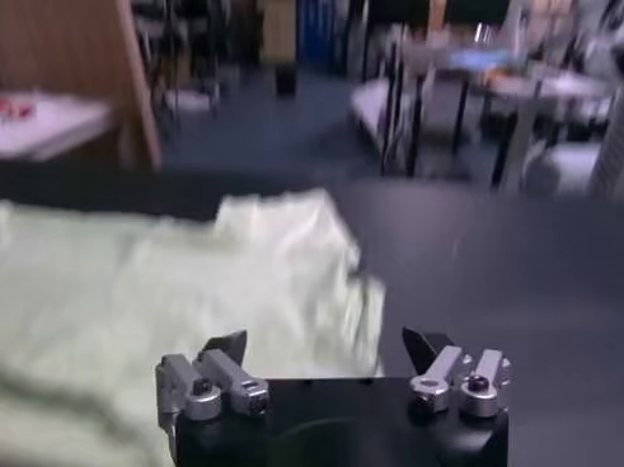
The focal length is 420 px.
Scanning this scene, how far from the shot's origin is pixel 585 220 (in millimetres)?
593

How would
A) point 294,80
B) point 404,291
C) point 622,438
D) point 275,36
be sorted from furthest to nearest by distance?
point 275,36 > point 294,80 > point 404,291 > point 622,438

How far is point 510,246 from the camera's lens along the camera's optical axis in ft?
1.744

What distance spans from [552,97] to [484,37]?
2.360 metres

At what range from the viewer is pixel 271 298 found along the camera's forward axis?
43.2 cm

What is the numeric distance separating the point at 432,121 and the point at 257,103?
1.980 meters

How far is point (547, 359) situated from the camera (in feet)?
1.210

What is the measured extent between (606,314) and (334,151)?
9.877 feet

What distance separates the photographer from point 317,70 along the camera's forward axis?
22.282 feet

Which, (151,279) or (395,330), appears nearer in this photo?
(395,330)

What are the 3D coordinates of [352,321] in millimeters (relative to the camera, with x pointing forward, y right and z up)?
(400, 39, -85)

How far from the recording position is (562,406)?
32.6 centimetres

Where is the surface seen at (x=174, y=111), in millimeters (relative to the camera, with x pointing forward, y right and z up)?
(4208, -1387, 1235)

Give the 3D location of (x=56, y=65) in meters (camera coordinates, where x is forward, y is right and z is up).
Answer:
(1.503, -0.929, 0.611)

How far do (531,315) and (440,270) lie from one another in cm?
10.6

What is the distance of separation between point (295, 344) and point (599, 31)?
105.74 inches

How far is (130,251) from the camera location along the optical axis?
0.506 m

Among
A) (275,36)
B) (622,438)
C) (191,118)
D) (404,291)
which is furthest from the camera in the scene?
(275,36)

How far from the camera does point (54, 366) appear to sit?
1.119ft

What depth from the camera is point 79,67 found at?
4.969 ft

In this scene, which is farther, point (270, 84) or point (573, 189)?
point (270, 84)

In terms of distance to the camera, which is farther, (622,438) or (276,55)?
(276,55)

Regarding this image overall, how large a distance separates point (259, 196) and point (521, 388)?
17.44 inches
